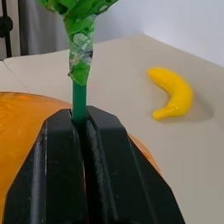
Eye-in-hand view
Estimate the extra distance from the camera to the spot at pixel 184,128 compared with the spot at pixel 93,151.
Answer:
43.8 centimetres
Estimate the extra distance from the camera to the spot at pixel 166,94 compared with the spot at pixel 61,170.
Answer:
53.8 centimetres
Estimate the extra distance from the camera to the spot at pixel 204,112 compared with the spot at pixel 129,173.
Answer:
48.7 centimetres
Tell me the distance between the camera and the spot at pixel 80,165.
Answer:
6.8 centimetres
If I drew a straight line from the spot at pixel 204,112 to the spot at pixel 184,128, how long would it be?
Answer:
6.2 centimetres
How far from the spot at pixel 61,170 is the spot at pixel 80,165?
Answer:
0.4 centimetres
